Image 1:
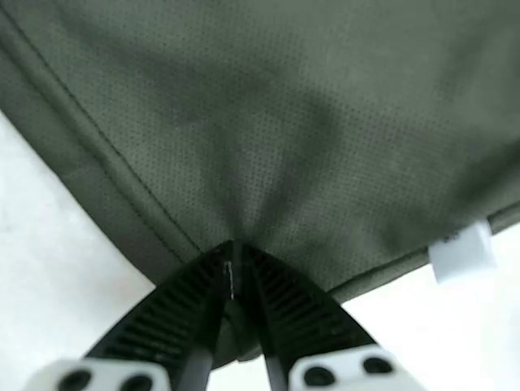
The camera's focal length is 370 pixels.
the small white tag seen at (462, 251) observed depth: 11.7 centimeters.
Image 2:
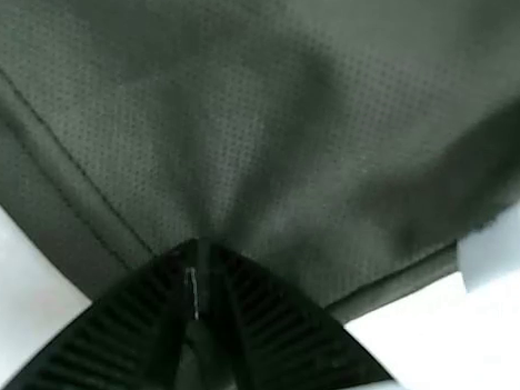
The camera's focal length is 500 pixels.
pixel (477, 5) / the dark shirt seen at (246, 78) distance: 5.3 centimeters.
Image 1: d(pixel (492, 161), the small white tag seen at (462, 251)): 3.0 centimeters.
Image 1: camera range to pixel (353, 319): 8.6 centimeters.
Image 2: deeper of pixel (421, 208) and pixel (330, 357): Pixel (421, 208).
